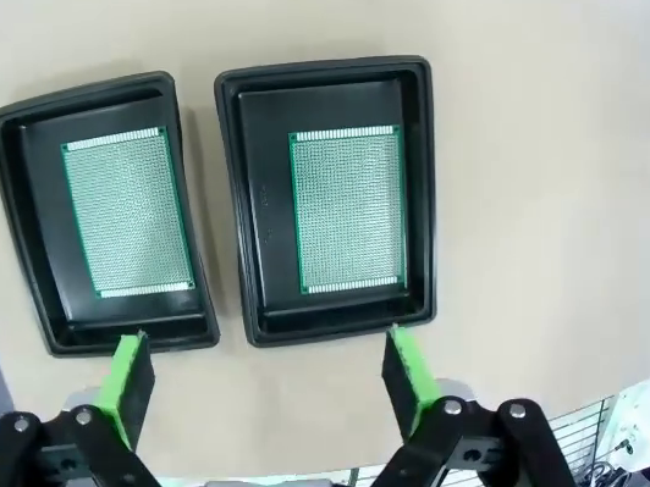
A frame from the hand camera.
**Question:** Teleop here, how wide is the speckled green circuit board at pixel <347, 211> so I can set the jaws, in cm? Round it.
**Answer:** 8 centimetres

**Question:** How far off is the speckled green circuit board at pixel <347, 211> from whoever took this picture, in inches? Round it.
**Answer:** 12 inches

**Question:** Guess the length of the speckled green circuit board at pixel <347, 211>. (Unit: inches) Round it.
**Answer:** 5 inches

